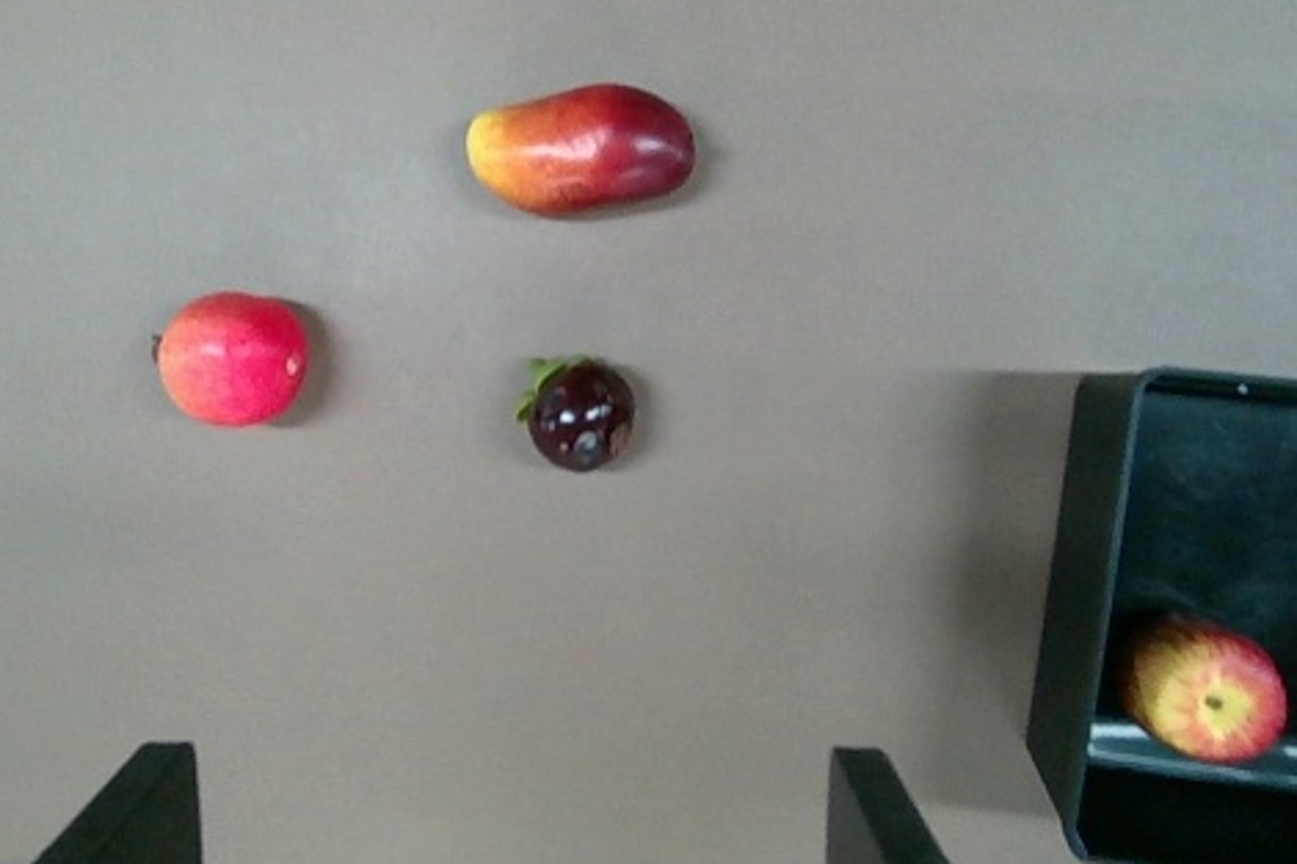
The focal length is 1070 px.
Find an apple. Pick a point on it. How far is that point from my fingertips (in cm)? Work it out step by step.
Where the fingertips would meet: at (513, 802), depth ≈ 16.4 cm
Apple: at (1204, 691), depth ≈ 53.0 cm
Forward = object depth - fingertip depth = 53.0 - 16.4 = 36.6 cm
Right of the fingertips ≈ 32.2 cm
Down from the fingertips ≈ 8.4 cm
Distance = sqrt(forward^2 + right^2 + down^2) = sqrt(36.6^2 + 32.2^2 + 8.4^2) = 49.5 cm
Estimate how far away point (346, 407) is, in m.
0.64
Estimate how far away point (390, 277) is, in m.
0.63
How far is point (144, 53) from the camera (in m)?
0.63
